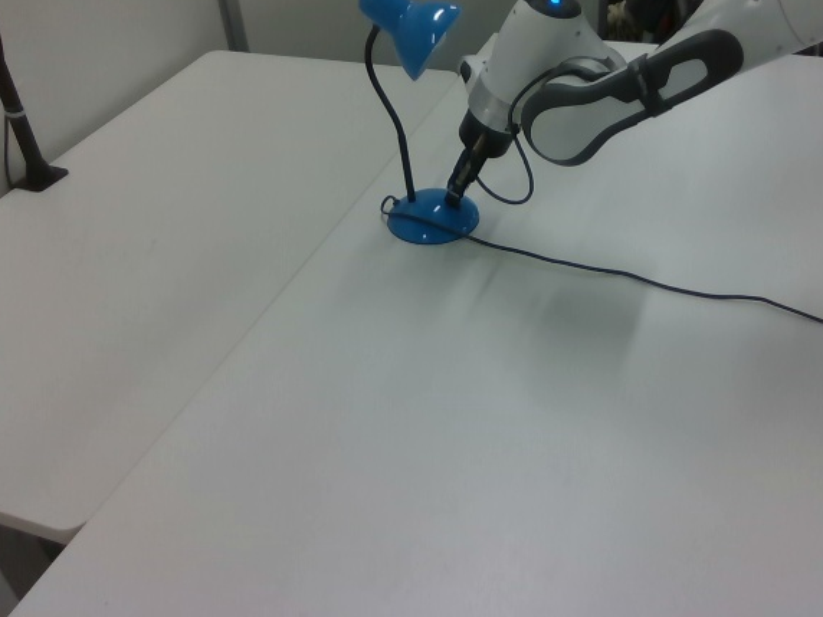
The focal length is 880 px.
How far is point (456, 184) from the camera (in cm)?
120.7
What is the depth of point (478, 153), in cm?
118.9
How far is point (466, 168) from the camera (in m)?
1.207
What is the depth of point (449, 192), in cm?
129.2
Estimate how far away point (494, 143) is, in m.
1.173
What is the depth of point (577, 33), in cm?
104.4
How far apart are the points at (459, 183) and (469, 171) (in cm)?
2.3
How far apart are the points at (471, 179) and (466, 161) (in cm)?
4.8
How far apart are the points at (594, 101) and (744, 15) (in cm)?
17.6
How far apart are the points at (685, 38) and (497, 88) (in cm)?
26.0
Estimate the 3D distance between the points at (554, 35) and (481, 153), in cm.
20.8
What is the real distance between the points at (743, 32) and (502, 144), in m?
0.364
